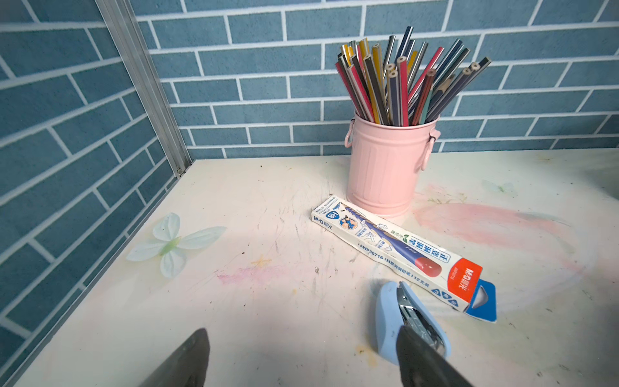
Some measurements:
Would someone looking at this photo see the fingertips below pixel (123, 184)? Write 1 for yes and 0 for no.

1.

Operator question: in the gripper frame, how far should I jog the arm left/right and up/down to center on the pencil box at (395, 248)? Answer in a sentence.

The in-plane displacement from the gripper axis to the pencil box at (395, 248) amounts to 0.103 m to the right and 0.059 m down.

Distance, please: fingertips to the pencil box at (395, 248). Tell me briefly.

0.179 m away.

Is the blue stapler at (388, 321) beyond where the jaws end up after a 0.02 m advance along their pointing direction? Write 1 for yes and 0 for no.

1

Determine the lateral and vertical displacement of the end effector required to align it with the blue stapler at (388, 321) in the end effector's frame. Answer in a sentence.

It's 0.070 m to the right and 0.068 m down.

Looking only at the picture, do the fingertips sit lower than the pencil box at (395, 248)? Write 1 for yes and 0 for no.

1.

